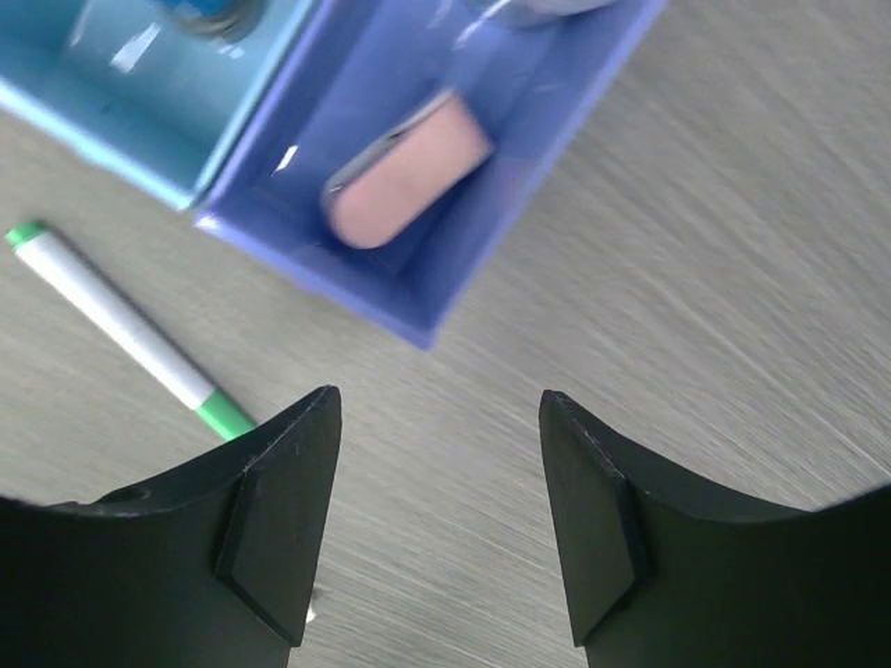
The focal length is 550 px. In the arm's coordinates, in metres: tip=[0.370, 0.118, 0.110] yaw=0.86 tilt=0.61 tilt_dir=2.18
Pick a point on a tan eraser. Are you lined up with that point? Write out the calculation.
Tan eraser: at (407, 170)
Going straight down, the gripper lands at: (404, 313)
Gap right in the image ≈ -0.002 m
Gap up in the image ≈ 0.060 m
Image right, in the arm's axes = (cos(yaw), sin(yaw)) = (cos(0.86), sin(0.86)) = (0.652, 0.758)
Image up, in the arm's axes = (-sin(yaw), cos(yaw)) = (-0.758, 0.652)
Move = gap right * image right + gap up * image up = -0.002 * (0.652, 0.758) + 0.060 * (-0.758, 0.652) = (-0.047, 0.038) m
New position = tip + move = (0.370, 0.118) + (-0.047, 0.038) = (0.323, 0.156) m
Distance to move = sqrt((-0.047)^2 + 0.038^2) = 0.060 m
Lined up (within 0.02 m)? 0.060 >= 0.02, so no
